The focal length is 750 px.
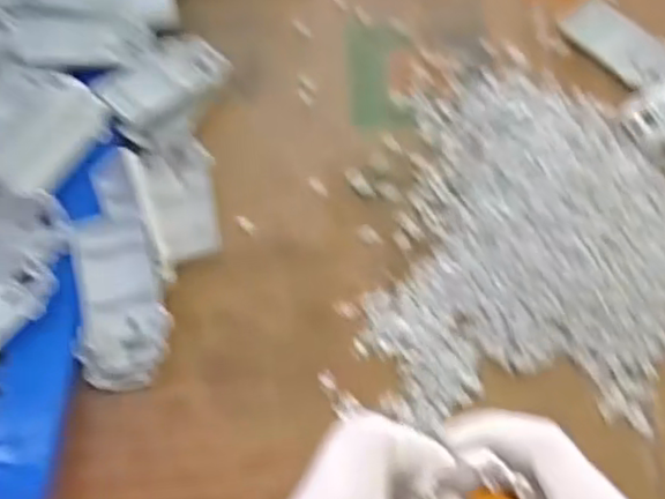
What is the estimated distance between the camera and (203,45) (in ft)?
1.928

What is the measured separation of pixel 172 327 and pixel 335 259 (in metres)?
0.115

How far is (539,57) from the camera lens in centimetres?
57.4

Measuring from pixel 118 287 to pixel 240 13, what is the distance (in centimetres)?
25.4

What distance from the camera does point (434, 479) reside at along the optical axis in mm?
322

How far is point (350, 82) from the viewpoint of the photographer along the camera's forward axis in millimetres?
575

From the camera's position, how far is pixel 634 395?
0.457 meters

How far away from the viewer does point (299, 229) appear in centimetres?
52.7

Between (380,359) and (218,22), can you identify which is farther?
(218,22)

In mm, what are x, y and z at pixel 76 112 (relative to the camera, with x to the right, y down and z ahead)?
(-176, -95, 526)

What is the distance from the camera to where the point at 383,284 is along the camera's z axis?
0.504m

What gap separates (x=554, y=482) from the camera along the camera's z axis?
1.040 ft

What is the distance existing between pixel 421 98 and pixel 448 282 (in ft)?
0.497

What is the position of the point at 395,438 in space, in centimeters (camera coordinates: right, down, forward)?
(2.7, 7.9, 31.9)

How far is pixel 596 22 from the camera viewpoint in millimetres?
577

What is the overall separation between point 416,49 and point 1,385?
37.4cm

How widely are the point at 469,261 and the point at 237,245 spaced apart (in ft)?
0.524

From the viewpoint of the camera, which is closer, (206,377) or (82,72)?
(206,377)

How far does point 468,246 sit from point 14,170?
302 millimetres

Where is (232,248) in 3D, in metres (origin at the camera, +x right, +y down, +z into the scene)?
(-0.068, -0.001, 0.525)
